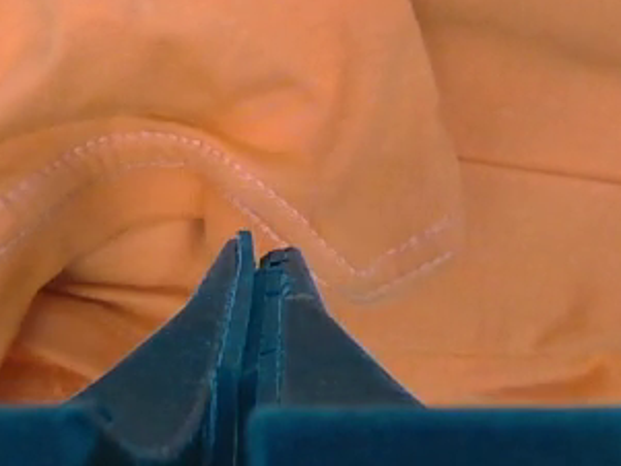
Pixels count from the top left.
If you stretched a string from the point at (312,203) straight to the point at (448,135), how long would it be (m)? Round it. Around 0.05m.
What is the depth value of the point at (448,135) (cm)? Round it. Around 23cm.
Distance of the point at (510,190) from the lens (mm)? Around 232mm.
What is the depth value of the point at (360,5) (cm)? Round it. Around 20cm.
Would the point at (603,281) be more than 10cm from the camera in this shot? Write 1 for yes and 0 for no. 1
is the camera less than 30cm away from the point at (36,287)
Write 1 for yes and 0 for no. 1
